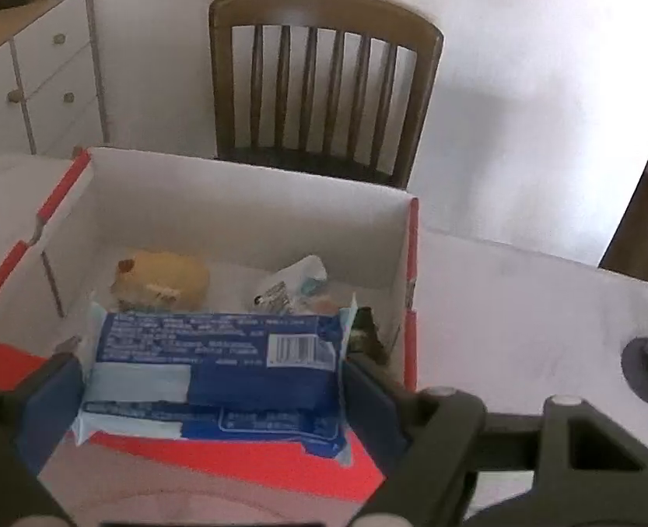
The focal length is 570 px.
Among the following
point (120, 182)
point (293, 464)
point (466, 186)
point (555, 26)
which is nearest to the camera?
point (293, 464)

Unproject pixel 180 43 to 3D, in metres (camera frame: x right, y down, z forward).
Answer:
(-0.281, -0.449, 1.093)

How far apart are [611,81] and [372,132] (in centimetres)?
51.0

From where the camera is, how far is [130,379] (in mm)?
120

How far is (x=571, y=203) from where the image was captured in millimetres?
1229

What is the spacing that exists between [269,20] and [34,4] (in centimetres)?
44.1

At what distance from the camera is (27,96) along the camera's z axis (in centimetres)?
88.5

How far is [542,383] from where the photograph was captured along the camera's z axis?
1.435ft

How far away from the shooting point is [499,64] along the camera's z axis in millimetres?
1035

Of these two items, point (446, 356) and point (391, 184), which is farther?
point (391, 184)

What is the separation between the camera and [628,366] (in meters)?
0.457

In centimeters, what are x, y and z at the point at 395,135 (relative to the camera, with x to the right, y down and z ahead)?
(14.5, -24.8, 111.7)

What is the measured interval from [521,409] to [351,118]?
80.5cm

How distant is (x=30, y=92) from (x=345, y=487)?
0.877m

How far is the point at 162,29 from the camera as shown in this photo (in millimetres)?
1072

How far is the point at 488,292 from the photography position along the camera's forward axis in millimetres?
503

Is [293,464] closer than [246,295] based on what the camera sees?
Yes
